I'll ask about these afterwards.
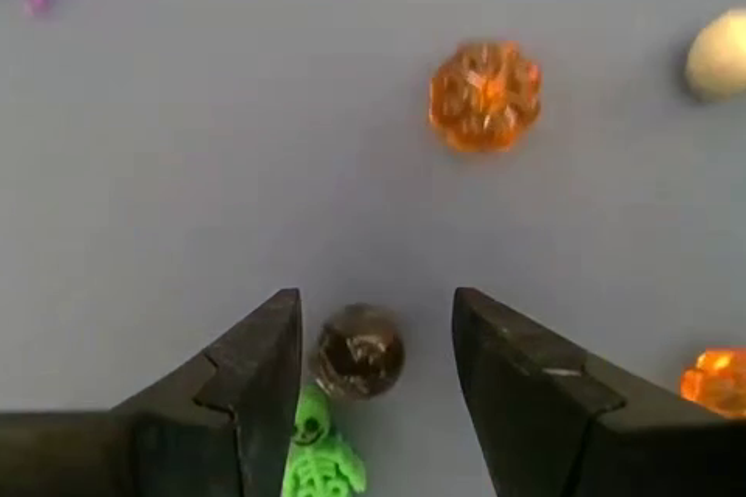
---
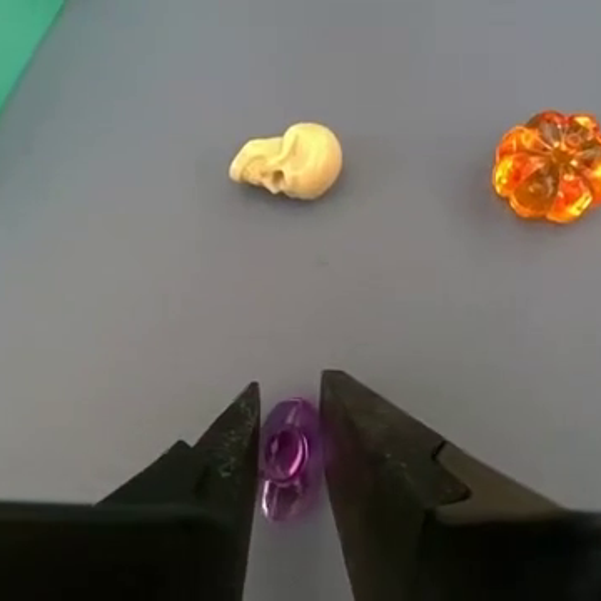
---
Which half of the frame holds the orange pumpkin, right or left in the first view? right
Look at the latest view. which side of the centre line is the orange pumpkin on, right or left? right
